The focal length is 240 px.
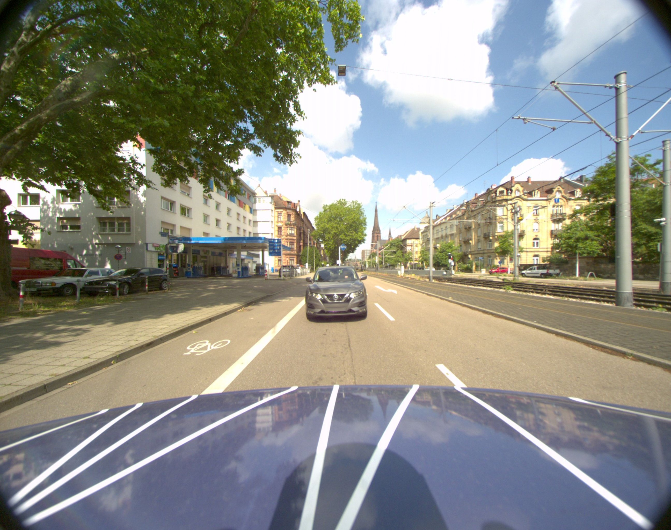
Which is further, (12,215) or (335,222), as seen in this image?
(335,222)

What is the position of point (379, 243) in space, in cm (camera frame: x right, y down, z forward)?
(945, -541, 5236)

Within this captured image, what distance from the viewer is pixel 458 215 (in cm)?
6910

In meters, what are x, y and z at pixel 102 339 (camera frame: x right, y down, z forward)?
(-5.27, 1.62, 5.30)

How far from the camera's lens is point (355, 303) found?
6.63m

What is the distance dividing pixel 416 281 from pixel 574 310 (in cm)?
1467

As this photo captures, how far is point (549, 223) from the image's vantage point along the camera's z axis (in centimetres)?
5137

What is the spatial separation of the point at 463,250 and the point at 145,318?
7368 centimetres

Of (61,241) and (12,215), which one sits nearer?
(12,215)

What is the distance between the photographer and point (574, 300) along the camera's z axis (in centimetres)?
1039

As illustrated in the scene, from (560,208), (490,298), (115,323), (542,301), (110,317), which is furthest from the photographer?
(560,208)

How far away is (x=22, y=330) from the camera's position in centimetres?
585

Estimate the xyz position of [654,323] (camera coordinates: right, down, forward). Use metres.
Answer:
(8.05, 1.41, 5.96)

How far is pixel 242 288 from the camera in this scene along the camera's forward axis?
670 inches

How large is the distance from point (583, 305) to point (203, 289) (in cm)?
1999

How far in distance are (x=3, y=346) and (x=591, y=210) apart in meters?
41.5

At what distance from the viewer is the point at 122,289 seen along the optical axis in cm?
1154

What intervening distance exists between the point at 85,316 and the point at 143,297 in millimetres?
4600

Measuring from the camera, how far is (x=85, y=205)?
24.0 metres

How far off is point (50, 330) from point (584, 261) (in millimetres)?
43625

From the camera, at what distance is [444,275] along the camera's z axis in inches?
1475

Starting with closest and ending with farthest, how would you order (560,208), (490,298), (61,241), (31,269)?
(490,298), (31,269), (61,241), (560,208)
